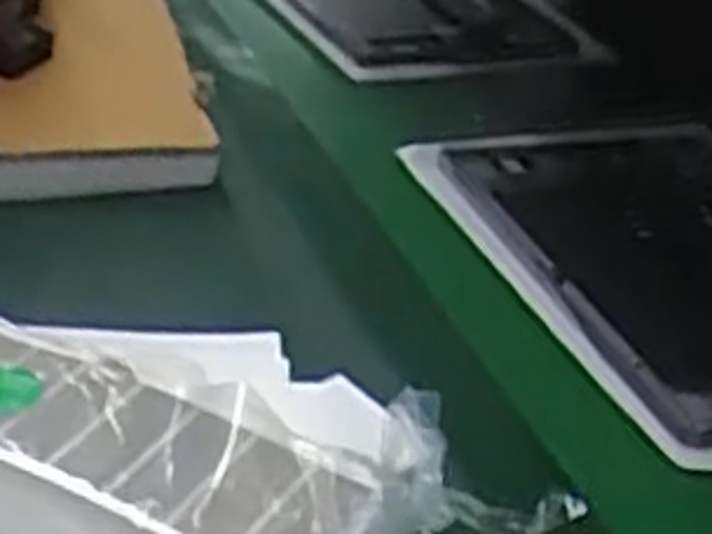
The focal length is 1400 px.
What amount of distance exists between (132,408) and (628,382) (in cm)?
23.8

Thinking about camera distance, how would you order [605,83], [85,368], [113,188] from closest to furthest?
[85,368] → [113,188] → [605,83]

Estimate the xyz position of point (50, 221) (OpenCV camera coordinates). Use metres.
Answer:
(-0.146, -0.022, 0.668)

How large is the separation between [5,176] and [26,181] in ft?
0.034

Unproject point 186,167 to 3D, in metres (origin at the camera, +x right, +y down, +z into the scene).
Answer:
(-0.082, -0.048, 0.678)

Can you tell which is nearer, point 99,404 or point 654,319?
point 99,404

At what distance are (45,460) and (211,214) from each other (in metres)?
0.274

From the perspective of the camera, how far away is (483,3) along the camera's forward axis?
951 millimetres

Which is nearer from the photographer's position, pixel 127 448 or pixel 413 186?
pixel 127 448

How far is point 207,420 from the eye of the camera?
1.445 feet

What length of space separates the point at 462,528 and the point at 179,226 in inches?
9.98

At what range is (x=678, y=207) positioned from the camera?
72.8 cm

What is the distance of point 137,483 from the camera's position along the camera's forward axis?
0.413 meters

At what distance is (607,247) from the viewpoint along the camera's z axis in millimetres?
733

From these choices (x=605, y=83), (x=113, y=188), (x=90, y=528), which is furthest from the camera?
(x=605, y=83)

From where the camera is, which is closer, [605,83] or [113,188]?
[113,188]

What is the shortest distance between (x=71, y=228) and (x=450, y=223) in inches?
7.43

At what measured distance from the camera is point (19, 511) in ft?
1.399

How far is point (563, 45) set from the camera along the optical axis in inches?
34.76

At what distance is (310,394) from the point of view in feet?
1.821

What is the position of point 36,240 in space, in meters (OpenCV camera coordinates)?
(-0.149, -0.013, 0.655)

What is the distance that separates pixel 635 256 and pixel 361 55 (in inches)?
9.79

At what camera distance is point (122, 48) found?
2.538 ft
